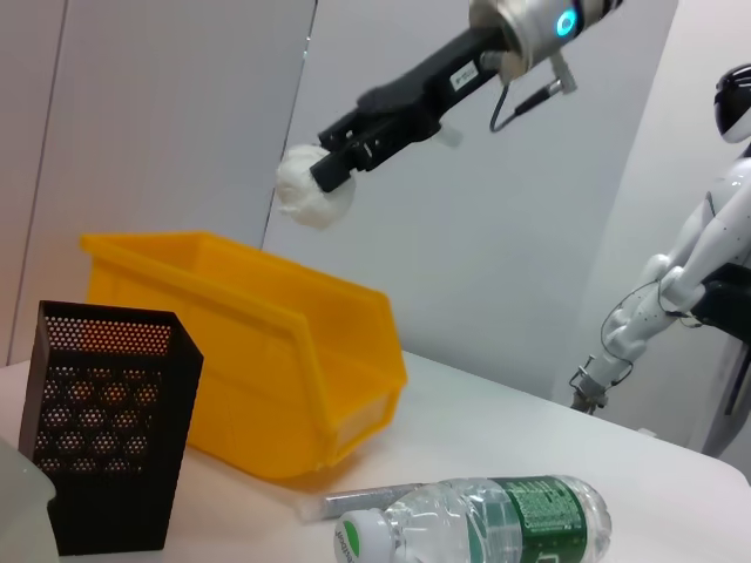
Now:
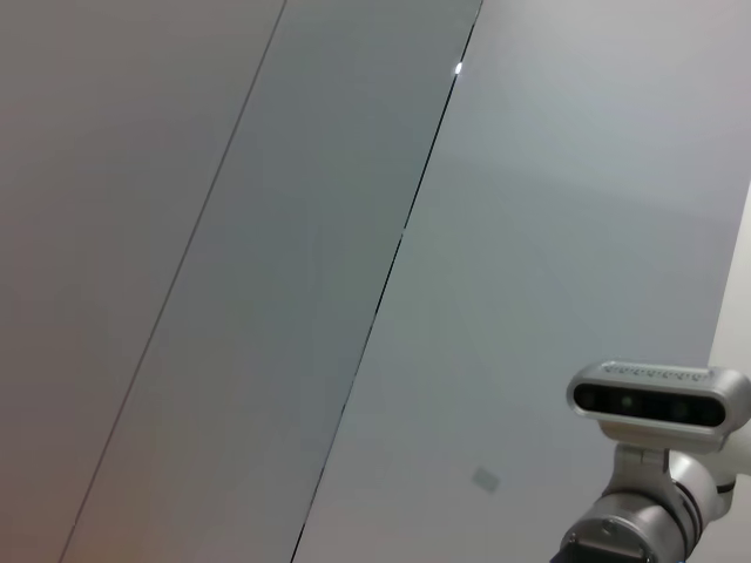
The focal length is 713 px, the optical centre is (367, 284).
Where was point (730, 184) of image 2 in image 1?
out of view
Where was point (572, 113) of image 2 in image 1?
out of view
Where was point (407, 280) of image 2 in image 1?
out of view
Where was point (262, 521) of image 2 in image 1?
[231, 191]
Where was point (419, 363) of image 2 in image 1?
[377, 17]
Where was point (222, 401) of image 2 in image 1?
[166, 65]
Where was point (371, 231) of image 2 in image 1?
out of view
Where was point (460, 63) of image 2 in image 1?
out of view
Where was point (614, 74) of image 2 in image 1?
out of view
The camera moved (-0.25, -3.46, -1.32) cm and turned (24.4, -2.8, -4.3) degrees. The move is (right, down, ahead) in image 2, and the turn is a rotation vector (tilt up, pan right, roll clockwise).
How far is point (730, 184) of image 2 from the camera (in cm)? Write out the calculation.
Match in image 1: out of view, so can't triangulate
Depth by eye ~ 87.9 cm
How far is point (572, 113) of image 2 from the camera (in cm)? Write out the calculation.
Match in image 1: out of view, so can't triangulate
Depth by eye ~ 95.1 cm
